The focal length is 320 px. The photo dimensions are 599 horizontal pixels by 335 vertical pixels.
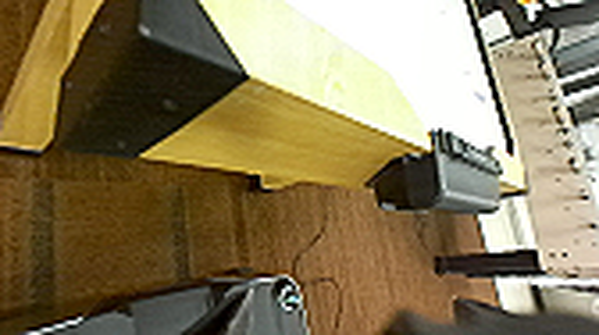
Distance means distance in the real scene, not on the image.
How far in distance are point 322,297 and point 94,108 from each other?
1.269 m

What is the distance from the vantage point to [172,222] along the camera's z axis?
0.936 meters

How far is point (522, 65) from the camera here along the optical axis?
1.792m

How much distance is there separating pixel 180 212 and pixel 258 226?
297 millimetres

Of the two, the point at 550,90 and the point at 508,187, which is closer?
the point at 508,187

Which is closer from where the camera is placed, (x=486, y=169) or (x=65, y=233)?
(x=486, y=169)

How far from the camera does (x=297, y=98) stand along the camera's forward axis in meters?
0.200

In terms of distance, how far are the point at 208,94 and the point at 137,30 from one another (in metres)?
0.052

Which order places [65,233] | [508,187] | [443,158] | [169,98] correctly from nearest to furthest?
[169,98] → [443,158] → [508,187] → [65,233]

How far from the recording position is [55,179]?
30.13 inches

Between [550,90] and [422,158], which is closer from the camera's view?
[422,158]

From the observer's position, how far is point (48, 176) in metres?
0.757

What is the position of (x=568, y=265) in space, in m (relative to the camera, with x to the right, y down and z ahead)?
(1.213, 0.442, 1.451)

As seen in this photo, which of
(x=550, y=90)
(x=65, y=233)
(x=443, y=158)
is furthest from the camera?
(x=550, y=90)

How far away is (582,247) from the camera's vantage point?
1430 mm

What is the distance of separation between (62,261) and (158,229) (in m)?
0.227

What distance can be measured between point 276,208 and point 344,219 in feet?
1.416

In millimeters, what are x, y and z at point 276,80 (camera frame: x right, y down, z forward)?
(-13, -50, 185)

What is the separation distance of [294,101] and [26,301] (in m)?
0.807

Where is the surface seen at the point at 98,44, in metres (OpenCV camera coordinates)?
(-0.107, -0.066, 0.172)

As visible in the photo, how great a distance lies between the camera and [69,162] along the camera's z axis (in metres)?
0.798

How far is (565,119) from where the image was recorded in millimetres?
1611

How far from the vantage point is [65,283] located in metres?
0.730
